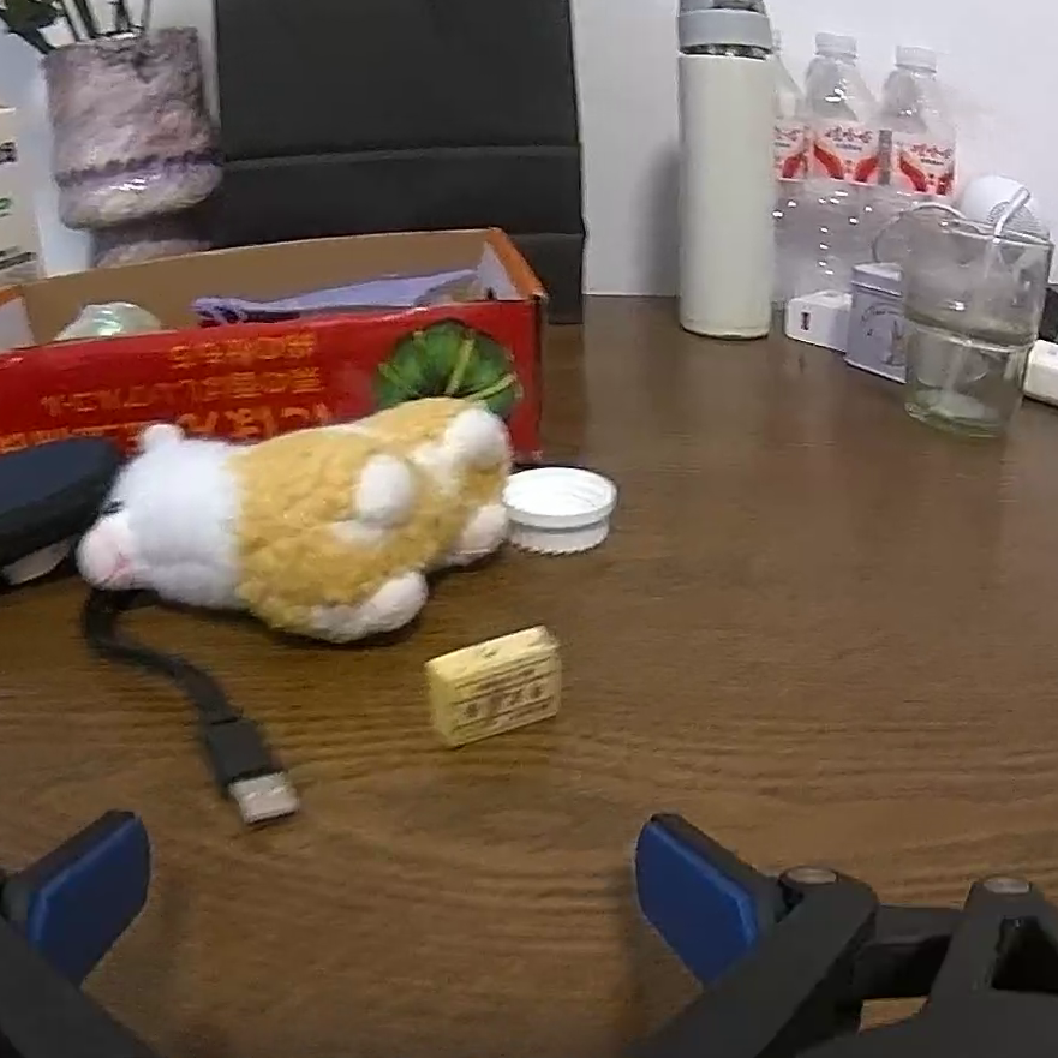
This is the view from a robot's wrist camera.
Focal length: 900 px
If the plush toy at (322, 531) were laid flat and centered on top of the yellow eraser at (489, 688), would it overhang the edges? yes
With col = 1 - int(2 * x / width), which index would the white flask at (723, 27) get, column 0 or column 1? column 0
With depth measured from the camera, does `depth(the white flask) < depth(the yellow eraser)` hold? no
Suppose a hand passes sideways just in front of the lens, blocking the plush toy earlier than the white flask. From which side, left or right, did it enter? left
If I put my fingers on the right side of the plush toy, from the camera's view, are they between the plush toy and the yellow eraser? yes
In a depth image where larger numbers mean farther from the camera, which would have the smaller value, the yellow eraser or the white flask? the yellow eraser
